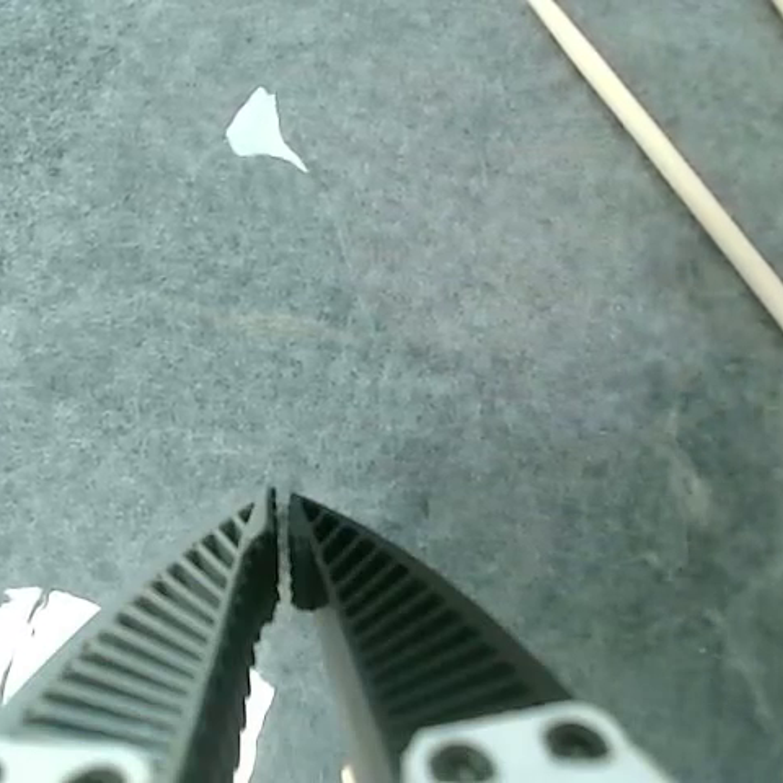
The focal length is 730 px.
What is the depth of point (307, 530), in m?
0.121
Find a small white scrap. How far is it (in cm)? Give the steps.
Position in the image: (255, 131)
Edges: (234, 150), (279, 131)
Size in the image = sqrt((279 - 234)**2 + (150 - 131)**2) = 49 px
Actual size ~ 1.3 cm
Depth = focal length * actual size / size in the image = 730 * 1.3 / 49 = 19.4 cm
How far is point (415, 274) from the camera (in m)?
0.189
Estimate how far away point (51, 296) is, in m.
0.195
